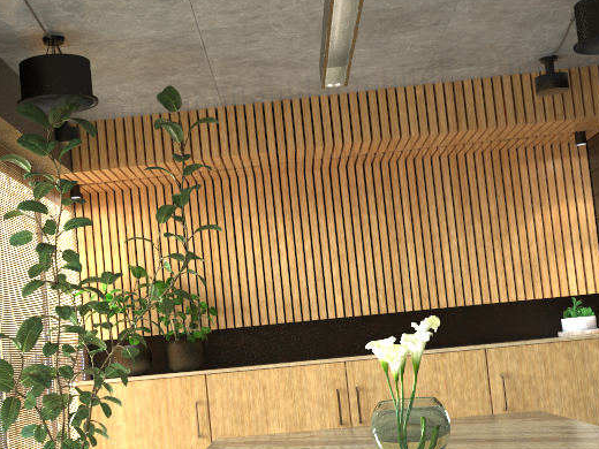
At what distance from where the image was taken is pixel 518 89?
874 centimetres

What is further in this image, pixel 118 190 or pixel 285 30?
pixel 118 190

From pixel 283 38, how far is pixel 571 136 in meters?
3.58

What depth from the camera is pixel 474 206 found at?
977 centimetres

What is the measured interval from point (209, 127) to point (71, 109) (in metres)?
2.72

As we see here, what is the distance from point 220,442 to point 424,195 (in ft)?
15.9

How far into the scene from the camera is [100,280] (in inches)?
322

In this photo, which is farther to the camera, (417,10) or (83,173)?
(83,173)

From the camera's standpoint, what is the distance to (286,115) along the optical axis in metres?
8.71

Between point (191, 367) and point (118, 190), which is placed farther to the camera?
point (118, 190)

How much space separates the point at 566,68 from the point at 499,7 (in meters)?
2.06

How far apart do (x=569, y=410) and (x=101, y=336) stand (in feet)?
14.3

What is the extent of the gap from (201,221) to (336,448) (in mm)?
5338

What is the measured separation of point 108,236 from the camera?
9.73 meters

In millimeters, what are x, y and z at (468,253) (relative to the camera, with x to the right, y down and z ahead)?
(1578, 280, 9760)

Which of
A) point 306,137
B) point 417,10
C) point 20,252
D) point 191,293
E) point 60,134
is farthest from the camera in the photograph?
point 191,293

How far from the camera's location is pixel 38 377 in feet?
20.5

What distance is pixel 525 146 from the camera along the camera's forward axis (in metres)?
9.78

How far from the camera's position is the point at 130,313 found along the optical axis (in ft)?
31.6

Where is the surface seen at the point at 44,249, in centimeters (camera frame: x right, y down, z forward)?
(-163, 16, 644)

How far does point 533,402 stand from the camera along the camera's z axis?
8.96m

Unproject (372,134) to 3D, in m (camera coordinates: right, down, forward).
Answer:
(0.61, -0.76, 8.70)

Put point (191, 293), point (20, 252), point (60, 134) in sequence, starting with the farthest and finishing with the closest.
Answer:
point (191, 293)
point (60, 134)
point (20, 252)
